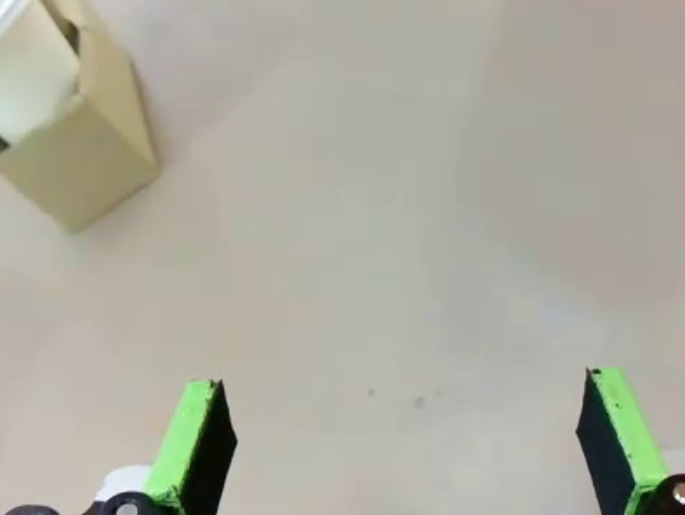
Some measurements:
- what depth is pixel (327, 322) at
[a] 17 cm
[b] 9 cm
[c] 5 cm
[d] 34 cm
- d
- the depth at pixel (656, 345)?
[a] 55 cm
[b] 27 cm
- b
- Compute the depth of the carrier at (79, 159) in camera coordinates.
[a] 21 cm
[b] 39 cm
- b
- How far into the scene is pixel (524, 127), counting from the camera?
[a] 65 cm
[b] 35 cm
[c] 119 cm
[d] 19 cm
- b
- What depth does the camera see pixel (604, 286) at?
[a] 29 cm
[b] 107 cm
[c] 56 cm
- a
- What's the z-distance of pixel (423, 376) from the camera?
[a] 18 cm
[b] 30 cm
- b
